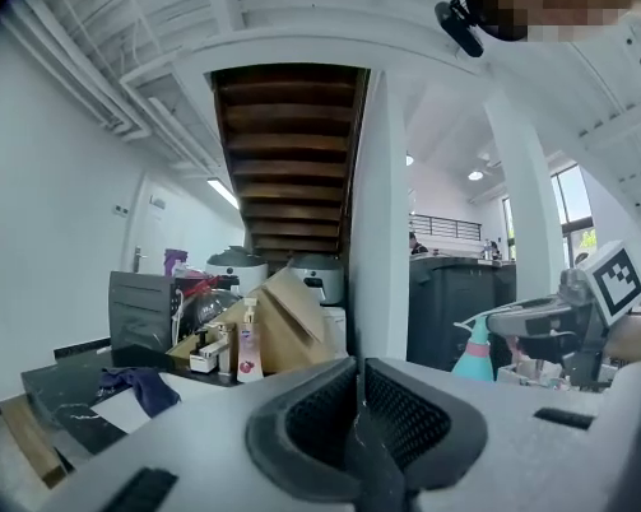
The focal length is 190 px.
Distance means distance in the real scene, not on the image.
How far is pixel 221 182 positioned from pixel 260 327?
2875mm

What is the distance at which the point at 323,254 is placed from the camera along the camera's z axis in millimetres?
2696

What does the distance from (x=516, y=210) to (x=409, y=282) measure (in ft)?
2.781

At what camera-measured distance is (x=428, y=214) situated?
5.503 m

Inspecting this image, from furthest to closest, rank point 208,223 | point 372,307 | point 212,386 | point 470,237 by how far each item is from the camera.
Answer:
point 470,237
point 208,223
point 372,307
point 212,386

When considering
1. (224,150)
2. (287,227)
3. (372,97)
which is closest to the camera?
(372,97)

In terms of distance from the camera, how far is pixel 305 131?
1648mm

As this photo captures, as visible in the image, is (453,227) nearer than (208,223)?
No

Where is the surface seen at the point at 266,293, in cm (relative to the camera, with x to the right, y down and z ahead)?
(-16.3, 11.2, 57.7)

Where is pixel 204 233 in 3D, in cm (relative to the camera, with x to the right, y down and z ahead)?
(-209.7, -40.9, 331.4)

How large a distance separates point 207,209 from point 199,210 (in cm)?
20.7

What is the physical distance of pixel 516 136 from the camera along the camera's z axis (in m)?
0.738

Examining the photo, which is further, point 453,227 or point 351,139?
point 453,227

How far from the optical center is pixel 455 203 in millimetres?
5532

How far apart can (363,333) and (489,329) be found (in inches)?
50.63

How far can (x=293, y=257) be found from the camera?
1723 mm

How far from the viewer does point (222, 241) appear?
12.676 ft

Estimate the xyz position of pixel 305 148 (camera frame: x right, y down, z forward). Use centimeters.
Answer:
(-16.4, -99.2, 167.4)

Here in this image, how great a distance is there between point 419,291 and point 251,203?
2.101 meters

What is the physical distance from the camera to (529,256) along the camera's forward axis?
706mm

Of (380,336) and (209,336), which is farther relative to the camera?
(380,336)

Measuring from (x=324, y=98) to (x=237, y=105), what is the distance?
79.2 centimetres

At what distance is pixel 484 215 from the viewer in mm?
5426
